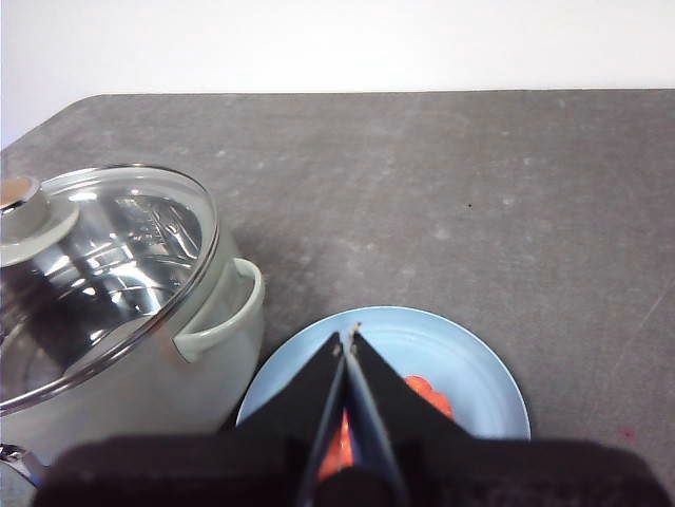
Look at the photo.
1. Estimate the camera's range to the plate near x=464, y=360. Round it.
about 15 in
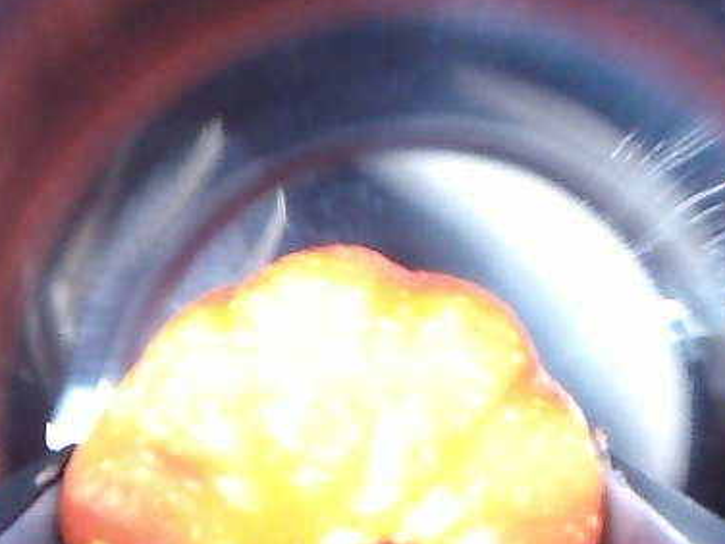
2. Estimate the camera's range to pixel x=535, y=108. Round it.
about 8 in
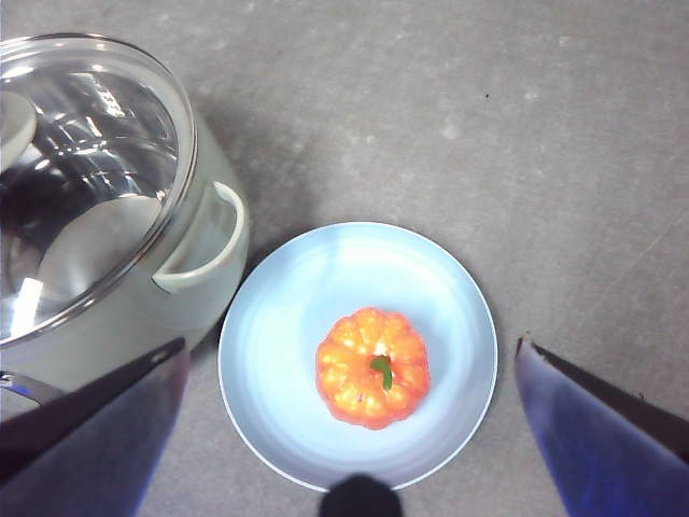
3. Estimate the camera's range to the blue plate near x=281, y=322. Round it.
about 15 in
